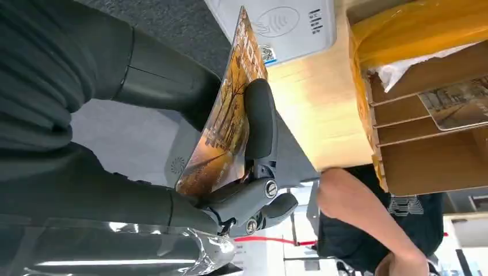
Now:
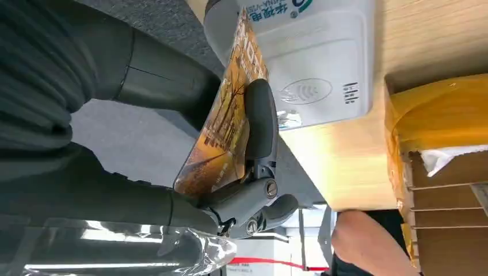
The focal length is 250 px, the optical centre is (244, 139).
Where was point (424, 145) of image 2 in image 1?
[379, 62]
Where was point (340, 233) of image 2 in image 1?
[324, 191]
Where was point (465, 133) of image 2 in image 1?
[410, 46]
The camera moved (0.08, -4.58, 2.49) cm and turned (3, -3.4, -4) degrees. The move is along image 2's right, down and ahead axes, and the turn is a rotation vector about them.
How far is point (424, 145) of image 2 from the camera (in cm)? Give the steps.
Same point in image 1: (379, 62)
Lens distortion: small
Without the rotation = (379, 62) rotated by (-3, 3.4, 4) degrees = (402, 84)
Disparity in y = 84 - 145 = -61 px
Pixels from centre = 84 - 139 = -55 px
Depth = (focal length * move down - pixels from centre * move ahead) / disparity = (250 * (-4.58) - (-55) * 2.49) / (-61) = (-1145 - (-136.95)) / (-61) = -1008.05 / (-61) = 16.5 cm
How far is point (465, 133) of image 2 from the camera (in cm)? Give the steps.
Same point in image 1: (410, 46)
Lens distortion: small
Without the rotation = (410, 46) rotated by (-3, 3.4, 4) degrees = (435, 70)
Disparity in y = 70 - 133 = -63 px
Pixels from centre = 70 - 139 = -69 px
Depth = (focal length * move down - pixels from centre * move ahead) / disparity = (250 * (-4.58) - (-69) * 2.49) / (-63) = (-1145 - (-171.81)) / (-63) = -973.19 / (-63) = 15.4 cm
